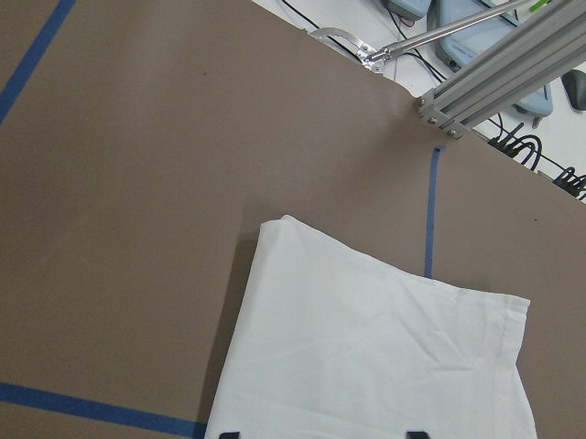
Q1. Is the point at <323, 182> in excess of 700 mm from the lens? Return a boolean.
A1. False

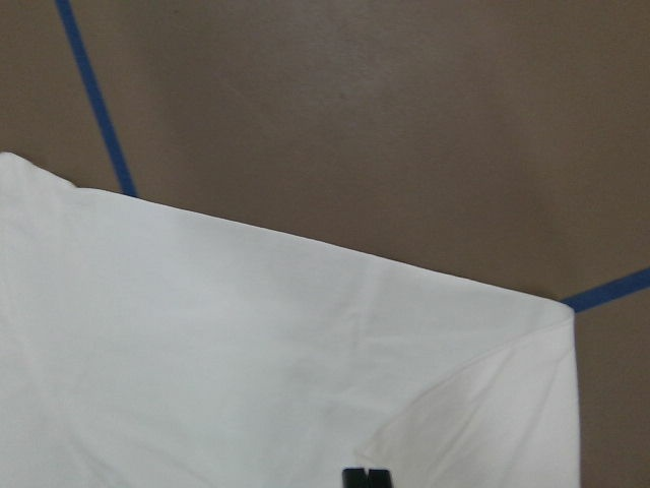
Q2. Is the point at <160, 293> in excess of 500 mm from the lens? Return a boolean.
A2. False

